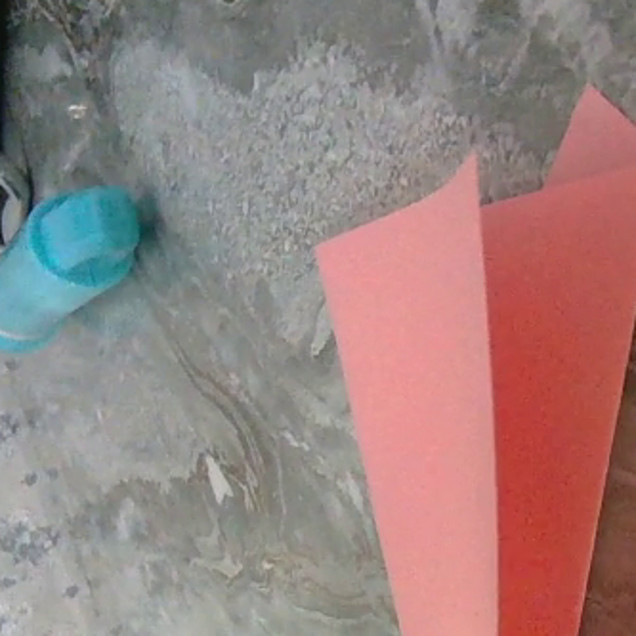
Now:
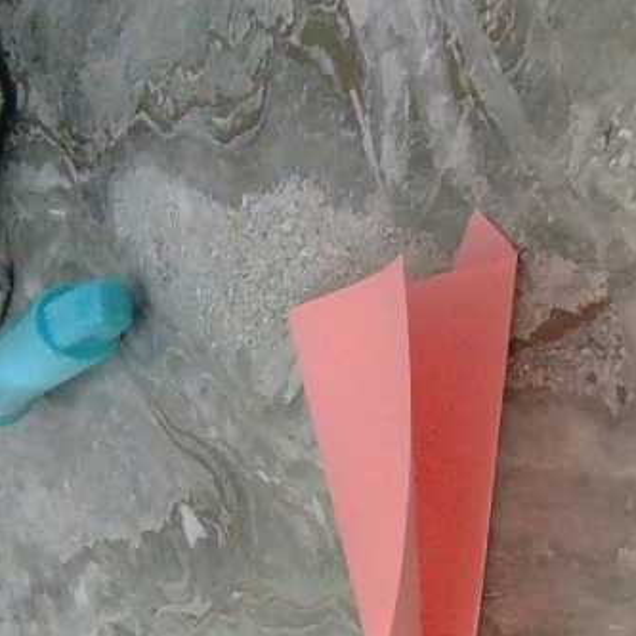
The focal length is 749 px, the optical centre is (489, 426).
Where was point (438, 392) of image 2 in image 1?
[514, 366]
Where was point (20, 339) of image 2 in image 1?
[20, 258]
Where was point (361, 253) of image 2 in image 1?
[408, 155]
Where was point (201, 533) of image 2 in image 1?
[228, 491]
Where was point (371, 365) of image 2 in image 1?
[420, 318]
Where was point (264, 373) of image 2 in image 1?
[288, 314]
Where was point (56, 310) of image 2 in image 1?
[53, 225]
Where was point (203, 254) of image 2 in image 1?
[213, 158]
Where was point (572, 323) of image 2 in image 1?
out of view
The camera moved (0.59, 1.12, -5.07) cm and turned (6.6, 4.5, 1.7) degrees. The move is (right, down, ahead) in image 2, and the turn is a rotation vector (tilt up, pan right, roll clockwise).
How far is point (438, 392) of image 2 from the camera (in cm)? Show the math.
Same point in image 1: (514, 366)
Lens distortion: small
With the camera's turn undone = (514, 366) rotated by (-6.6, -4.5, -1.7) degrees = (455, 453)
Shift in y = 453 − 392 = 61 px
Pixels from centre = 453 − 426 = 27 px
Depth = (focal length × move down − pixels from centre × move ahead) ÷ shift = (749 × 1.12 − 27 × (-5.07)) ÷ 61 = (838.88 − (-136.89)) ÷ 61 = 975.77 ÷ 61 = 16.0 cm
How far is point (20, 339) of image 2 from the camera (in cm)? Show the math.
Same point in image 1: (20, 258)
Lens distortion: too large to triangulate
Estimated depth ≈ 29.3 cm
